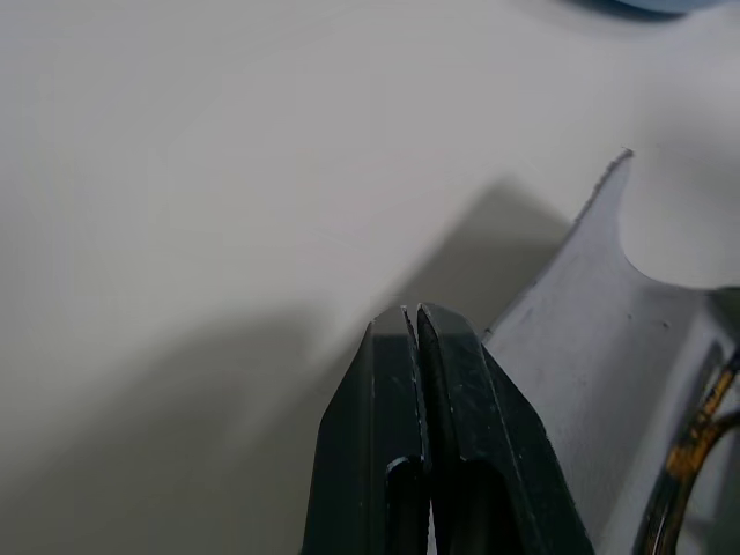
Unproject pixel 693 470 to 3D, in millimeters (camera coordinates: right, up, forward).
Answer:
(93, -55, 129)

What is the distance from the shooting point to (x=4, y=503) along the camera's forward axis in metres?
0.092

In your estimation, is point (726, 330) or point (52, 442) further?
point (726, 330)

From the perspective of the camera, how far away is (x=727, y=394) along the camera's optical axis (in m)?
0.146

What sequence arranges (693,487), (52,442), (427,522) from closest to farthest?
(427,522), (52,442), (693,487)

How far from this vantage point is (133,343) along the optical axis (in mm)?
109

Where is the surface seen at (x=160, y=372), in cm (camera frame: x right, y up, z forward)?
(-5.0, -2.2, 10.8)

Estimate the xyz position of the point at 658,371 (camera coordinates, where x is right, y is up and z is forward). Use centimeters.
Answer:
(9.2, -2.9, 14.4)

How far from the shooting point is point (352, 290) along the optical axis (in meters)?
0.132

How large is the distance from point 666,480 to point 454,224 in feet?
0.317

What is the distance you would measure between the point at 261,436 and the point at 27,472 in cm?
4.9

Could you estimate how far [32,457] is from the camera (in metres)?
0.096

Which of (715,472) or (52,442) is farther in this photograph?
(715,472)

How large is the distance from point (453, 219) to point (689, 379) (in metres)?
0.092

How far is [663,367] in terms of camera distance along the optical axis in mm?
145

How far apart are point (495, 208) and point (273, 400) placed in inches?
3.88

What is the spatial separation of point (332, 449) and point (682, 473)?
0.397ft

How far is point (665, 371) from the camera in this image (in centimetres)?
14.4

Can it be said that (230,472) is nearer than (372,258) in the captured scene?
Yes

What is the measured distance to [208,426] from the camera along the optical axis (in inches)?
4.19

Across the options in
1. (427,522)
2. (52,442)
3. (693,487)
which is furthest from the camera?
(693,487)

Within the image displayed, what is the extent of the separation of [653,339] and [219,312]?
0.137 metres

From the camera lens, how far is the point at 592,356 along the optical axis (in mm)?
138
